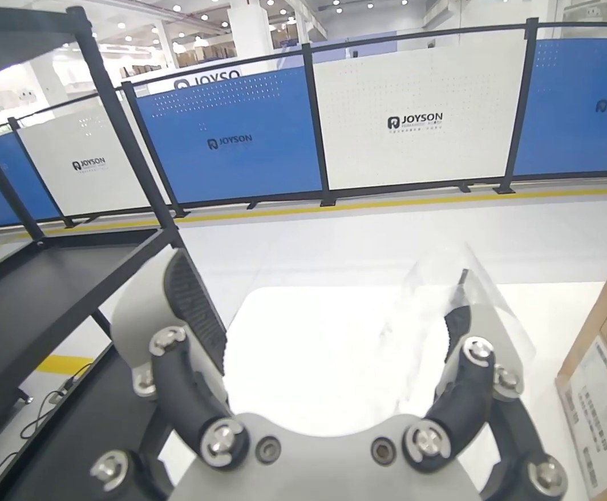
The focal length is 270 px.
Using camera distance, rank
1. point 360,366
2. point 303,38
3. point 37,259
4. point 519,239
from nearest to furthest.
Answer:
point 360,366
point 37,259
point 519,239
point 303,38

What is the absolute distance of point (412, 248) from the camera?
164.7 cm

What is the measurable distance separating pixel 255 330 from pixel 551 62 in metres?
2.567

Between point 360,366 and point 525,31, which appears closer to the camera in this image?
point 360,366

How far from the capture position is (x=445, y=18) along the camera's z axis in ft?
12.884

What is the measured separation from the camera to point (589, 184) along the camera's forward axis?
1986 millimetres

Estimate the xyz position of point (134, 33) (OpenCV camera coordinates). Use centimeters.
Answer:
(-268.5, -341.2, 434.8)

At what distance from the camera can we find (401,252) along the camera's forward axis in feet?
5.369

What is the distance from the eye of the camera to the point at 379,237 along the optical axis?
1819 mm

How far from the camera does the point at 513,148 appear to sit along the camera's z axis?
1969mm

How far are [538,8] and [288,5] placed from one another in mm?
3441

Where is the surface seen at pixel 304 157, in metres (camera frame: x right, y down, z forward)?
(0.009, -0.771, 2.294)

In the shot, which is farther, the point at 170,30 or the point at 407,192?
the point at 170,30

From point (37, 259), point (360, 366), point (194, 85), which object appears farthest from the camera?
point (194, 85)

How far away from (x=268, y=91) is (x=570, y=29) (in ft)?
7.010

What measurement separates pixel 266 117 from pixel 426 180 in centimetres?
140.2

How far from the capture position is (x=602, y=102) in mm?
1671

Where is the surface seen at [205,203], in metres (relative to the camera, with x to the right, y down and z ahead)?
(-0.927, -0.441, 2.664)

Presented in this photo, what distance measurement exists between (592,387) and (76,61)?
19.430ft

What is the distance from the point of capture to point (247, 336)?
0.415 meters

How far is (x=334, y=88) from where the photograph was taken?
2001 millimetres

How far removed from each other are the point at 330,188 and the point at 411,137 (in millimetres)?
757
